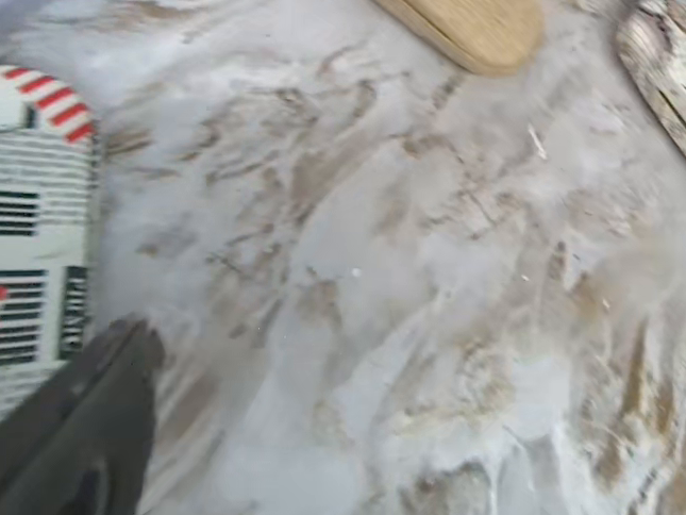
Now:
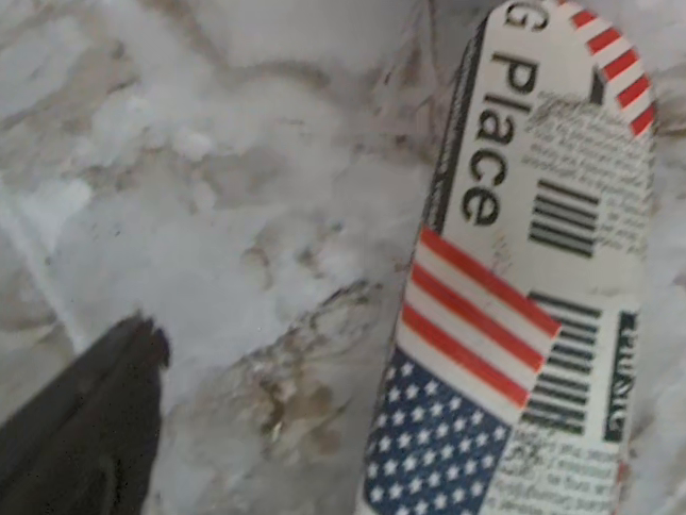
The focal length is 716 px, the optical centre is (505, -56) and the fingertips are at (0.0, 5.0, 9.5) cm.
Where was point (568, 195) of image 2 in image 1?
[7, 196]
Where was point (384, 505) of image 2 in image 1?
out of view
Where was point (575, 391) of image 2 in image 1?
[26, 332]
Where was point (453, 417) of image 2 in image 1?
out of view
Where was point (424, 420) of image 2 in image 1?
out of view
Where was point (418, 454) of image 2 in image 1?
out of view
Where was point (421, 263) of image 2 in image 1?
out of view
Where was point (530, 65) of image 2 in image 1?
out of view
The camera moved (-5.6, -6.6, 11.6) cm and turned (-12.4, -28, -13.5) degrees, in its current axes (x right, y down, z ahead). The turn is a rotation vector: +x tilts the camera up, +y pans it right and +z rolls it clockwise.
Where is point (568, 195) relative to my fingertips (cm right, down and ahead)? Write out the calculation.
Same point in image 1: (7, 196)
Lens distortion: small
With the camera's turn undone = (7, 196) rotated by (12.4, 28, 13.5) degrees = (408, -58)
Parallax in y = -58 - 195 = -253 px
Pixels from centre = -58 - (-56) = -2 px
Depth = (focal length × move down - pixels from centre × move ahead) / parallax = (716 × (-6.6) - (-2) × 11.6) / (-253) = (-4725.6 - (-23.2)) / (-253) = -4702.4 / (-253) = 18.6 cm
Right of the camera ≈ 1.6 cm
Down from the camera ≈ 6.1 cm
Offset = (right, down, depth) - fingertips = (1.6, 6.1, 18.6) - (0.0, 5.0, 9.5) = (1.6, 1.1, 9.1) cm
Would closing now pinch that exact spot? no
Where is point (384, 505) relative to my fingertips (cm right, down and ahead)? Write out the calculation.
Same point in image 1: out of view, so can't triangulate
Estimated depth ≈ 15.2 cm
Right of the camera ≈ -2.6 cm
Down from the camera ≈ 11.1 cm
Offset = (right, down, depth) - fingertips = (-2.6, 11.1, 15.2) - (0.0, 5.0, 9.5) = (-2.6, 6.1, 5.7) cm
Would closing now pinch that exact spot? no
